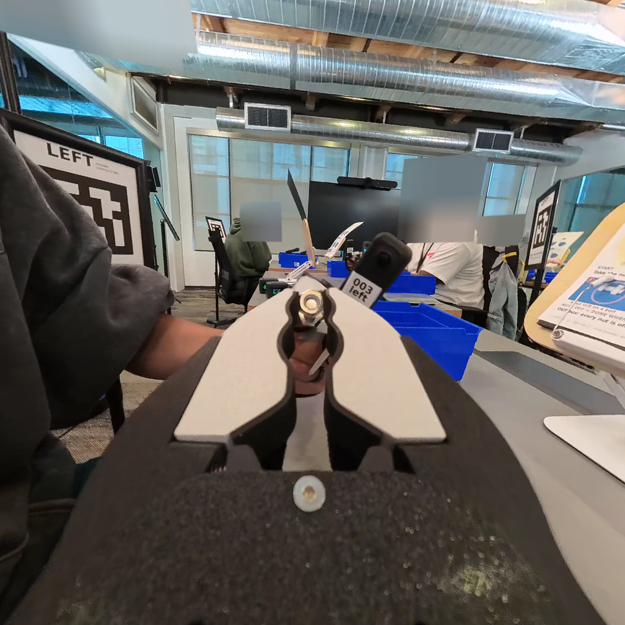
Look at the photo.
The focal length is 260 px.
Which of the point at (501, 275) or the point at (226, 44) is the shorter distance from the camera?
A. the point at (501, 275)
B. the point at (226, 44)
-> A.
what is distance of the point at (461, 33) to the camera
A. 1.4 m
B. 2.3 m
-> B.
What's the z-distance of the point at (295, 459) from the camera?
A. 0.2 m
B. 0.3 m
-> B.
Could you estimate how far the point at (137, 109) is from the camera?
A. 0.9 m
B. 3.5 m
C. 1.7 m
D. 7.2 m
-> B.
